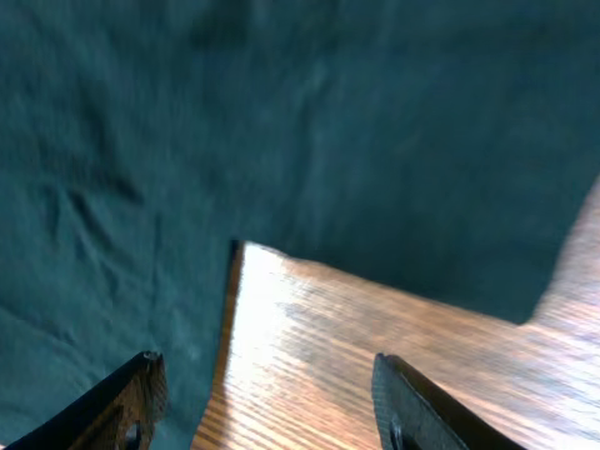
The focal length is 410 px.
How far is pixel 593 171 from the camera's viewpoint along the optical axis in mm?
84

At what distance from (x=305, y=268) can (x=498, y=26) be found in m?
0.07

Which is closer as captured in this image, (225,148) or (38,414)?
(225,148)

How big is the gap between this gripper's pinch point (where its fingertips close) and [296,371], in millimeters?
35

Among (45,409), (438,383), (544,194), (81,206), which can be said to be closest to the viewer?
(544,194)

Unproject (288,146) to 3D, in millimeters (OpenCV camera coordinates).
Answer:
(-3, -20, 105)

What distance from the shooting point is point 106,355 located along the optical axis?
0.528 feet

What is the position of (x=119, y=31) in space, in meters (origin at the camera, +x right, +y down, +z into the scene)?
(-0.052, -0.055, 0.112)

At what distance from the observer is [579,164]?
0.275 feet

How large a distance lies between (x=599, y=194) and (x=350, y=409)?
85 millimetres

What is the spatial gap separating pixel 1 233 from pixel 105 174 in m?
0.07

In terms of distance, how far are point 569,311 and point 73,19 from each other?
0.15 metres

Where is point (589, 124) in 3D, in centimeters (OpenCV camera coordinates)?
(5.5, -1.9, 8.1)

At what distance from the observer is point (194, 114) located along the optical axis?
4.38 inches

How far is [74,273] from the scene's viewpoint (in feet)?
0.50

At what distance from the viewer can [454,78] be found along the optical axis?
0.09 meters

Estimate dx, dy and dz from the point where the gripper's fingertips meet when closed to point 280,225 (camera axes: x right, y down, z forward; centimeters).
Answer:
(0.2, -3.4, 1.8)

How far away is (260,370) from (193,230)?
51mm

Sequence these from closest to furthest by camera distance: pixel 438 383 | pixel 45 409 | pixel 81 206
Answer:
pixel 438 383
pixel 81 206
pixel 45 409

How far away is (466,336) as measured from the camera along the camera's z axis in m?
0.10

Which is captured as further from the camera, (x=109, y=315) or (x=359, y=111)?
(x=109, y=315)

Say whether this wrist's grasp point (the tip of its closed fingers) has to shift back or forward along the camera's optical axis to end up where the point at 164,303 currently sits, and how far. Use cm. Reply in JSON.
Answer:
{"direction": "forward", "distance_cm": 4.4}

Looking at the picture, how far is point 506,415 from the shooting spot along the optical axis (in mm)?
106

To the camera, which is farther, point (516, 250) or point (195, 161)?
point (195, 161)

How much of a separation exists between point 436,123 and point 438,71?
0.01m

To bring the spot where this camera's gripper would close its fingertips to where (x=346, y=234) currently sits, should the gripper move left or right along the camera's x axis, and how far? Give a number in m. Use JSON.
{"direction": "right", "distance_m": 0.020}

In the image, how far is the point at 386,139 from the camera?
0.313 feet
